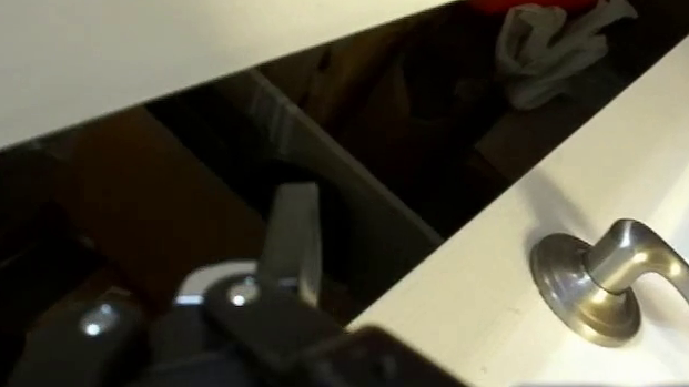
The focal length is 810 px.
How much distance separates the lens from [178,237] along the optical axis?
2.126ft

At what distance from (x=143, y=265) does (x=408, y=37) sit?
0.687 metres

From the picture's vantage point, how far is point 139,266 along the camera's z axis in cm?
68.1

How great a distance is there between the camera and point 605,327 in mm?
414

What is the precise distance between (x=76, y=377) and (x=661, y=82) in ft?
2.476

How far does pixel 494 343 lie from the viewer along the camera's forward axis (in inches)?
15.37

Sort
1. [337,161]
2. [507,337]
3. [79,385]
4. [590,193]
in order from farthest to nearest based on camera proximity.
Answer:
[337,161]
[590,193]
[507,337]
[79,385]

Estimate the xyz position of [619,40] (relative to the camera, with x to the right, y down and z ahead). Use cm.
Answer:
(44.1, -24.6, 127.0)

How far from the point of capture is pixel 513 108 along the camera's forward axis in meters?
1.231

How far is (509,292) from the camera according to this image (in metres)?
0.422

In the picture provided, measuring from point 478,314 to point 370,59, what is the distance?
87.7 centimetres

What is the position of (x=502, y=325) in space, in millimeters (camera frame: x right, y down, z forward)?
(78, 65, 401)

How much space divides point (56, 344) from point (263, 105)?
1.113 meters

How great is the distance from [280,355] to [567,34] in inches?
45.41

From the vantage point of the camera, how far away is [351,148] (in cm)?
123.1

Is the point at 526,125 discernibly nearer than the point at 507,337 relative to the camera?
No

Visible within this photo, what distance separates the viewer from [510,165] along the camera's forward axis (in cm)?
119.9

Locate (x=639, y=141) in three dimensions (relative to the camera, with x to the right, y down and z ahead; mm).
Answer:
(237, -42, 641)

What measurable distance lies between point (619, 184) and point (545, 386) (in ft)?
0.771

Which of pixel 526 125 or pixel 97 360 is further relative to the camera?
pixel 526 125

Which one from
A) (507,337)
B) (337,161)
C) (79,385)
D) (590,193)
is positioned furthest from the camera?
(337,161)

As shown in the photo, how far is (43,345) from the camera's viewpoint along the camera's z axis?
105mm
